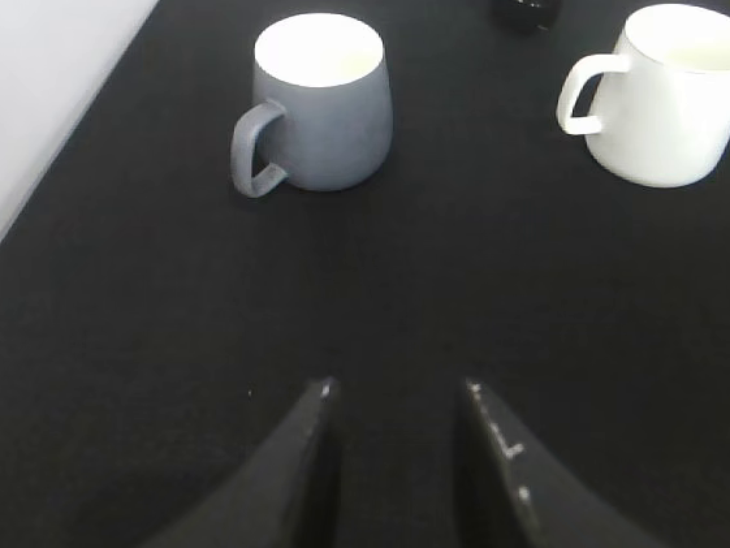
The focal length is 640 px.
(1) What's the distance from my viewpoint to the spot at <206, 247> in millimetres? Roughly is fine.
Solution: about 370 mm
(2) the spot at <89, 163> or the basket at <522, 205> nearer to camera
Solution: no basket in view
